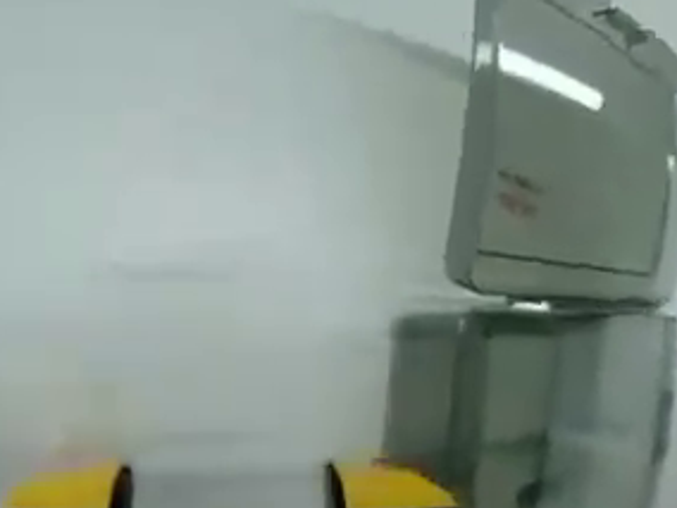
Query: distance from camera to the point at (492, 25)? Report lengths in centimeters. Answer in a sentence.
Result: The point at (492, 25) appears at a camera distance of 15.0 cm.
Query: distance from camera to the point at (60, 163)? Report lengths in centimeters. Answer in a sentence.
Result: The point at (60, 163) appears at a camera distance of 13.9 cm.
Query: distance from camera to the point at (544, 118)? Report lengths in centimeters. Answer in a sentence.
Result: The point at (544, 118) appears at a camera distance of 16.8 cm.
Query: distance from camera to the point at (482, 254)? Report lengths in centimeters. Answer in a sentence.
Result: The point at (482, 254) appears at a camera distance of 16.1 cm.
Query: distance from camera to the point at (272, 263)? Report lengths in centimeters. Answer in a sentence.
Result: The point at (272, 263) appears at a camera distance of 17.1 cm.
